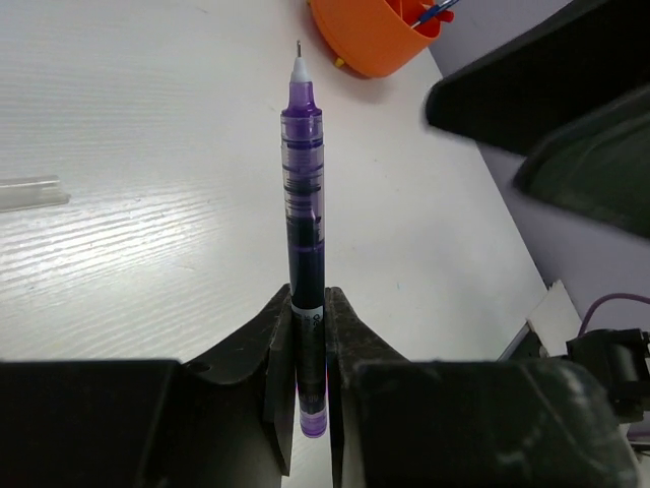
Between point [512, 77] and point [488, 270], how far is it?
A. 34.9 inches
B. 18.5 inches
B. 18.5 inches
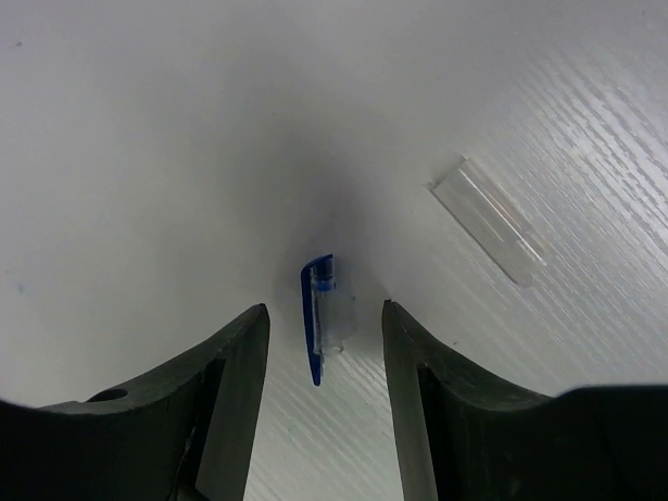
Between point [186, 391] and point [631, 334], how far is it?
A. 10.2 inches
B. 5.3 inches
B. 5.3 inches
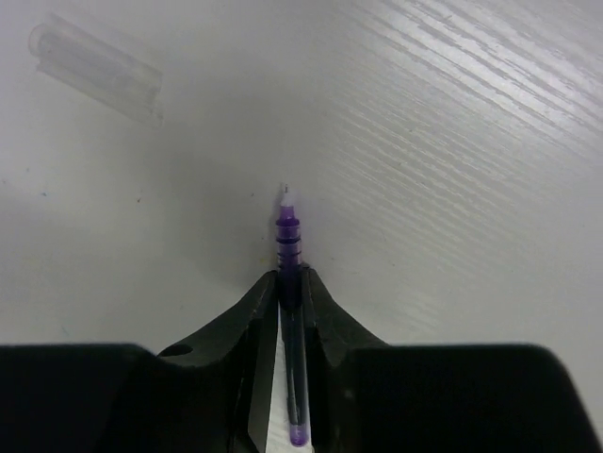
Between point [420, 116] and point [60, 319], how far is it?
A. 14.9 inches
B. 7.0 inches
B. 7.0 inches
